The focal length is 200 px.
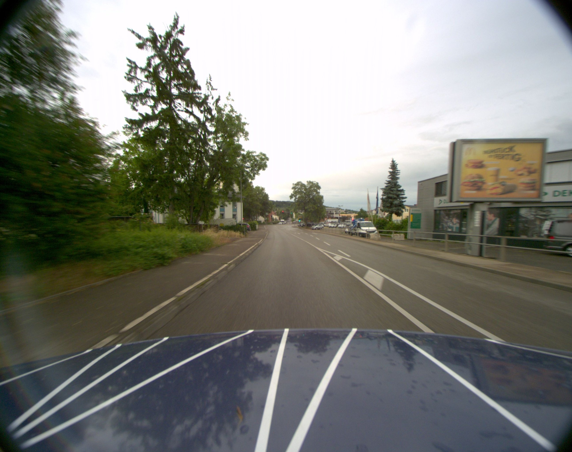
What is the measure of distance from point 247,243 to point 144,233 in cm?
904

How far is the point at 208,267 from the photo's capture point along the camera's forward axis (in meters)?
7.63

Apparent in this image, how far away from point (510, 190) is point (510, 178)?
0.52 meters

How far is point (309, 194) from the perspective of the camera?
65287 mm

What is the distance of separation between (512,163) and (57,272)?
16.5 metres

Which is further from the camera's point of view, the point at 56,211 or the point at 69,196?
the point at 69,196

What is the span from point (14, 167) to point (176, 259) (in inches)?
204

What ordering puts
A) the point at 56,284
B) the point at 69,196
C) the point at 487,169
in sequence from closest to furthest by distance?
the point at 56,284 → the point at 69,196 → the point at 487,169

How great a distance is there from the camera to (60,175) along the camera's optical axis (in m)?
4.25

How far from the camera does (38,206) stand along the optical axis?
4.08 meters

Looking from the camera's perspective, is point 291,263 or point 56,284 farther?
point 291,263

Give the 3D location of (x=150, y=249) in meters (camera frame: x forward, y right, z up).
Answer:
(7.15, -4.86, -0.76)

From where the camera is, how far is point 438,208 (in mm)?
21240

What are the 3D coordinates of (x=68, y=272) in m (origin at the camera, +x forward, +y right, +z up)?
(4.95, -5.38, -1.09)

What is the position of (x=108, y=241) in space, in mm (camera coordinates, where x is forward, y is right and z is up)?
(7379, -6549, -486)

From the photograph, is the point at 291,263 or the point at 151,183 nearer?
the point at 291,263

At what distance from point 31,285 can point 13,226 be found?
127 centimetres

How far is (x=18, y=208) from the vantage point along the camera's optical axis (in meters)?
3.86

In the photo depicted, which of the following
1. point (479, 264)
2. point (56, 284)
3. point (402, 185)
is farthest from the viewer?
point (402, 185)

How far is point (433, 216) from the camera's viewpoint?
22044mm

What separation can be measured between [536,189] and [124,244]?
17.0 metres

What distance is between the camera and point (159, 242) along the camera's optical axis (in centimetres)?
797

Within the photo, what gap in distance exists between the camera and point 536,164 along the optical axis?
895 cm
